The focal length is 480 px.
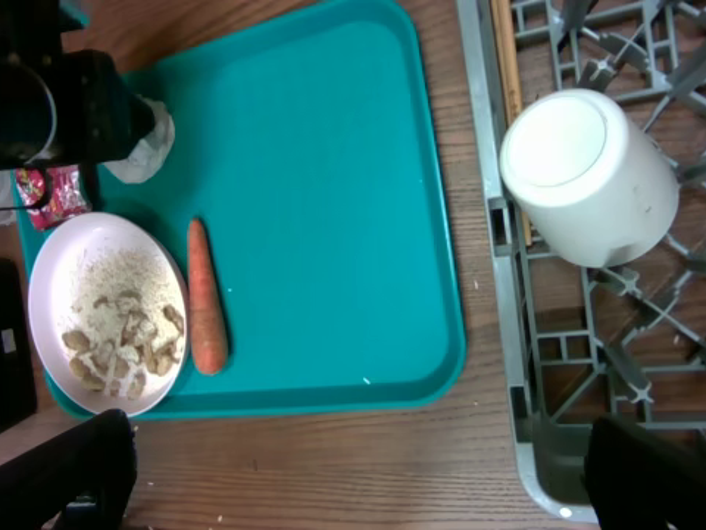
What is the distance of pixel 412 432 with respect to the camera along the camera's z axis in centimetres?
36.5

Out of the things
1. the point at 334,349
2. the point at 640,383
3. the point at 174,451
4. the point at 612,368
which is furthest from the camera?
the point at 174,451

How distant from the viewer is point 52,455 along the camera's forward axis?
0.073 meters

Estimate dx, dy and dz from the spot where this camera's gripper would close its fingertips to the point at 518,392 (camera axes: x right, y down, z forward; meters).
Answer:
(0.084, 0.031, 0.150)

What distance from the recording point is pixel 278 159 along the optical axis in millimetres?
383

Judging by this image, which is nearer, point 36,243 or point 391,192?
point 391,192

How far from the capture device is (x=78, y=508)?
0.265 feet

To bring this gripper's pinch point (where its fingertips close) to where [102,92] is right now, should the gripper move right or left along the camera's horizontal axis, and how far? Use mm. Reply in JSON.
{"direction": "left", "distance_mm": 158}

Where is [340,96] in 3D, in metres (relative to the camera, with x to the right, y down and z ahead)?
(-0.009, -0.128, 0.362)

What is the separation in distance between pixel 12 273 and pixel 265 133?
32.1 cm

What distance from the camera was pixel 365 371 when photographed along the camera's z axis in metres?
0.372

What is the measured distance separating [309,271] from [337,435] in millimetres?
134

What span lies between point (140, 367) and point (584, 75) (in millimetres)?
417

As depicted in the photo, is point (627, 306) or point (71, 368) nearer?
point (627, 306)

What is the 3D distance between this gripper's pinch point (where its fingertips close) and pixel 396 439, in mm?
295

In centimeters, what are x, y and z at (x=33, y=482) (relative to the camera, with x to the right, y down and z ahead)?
(-4.5, 3.1, 6.8)

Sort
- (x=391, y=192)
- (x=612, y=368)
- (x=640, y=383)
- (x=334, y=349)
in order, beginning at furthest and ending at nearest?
(x=334, y=349)
(x=391, y=192)
(x=612, y=368)
(x=640, y=383)

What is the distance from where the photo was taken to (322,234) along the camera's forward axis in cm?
37.4

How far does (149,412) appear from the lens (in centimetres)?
43.0

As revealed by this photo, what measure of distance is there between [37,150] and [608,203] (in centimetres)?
31.3

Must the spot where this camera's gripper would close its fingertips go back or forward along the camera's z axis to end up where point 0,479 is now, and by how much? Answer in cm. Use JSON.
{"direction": "back", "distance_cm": 2.9}

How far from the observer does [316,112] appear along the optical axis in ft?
1.211

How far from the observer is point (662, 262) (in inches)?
11.71

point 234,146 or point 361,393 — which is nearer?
point 361,393

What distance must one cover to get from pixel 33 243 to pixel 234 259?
0.225 metres

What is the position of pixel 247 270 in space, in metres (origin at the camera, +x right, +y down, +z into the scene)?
(-0.087, 0.004, 0.399)

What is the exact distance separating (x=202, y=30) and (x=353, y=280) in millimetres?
248
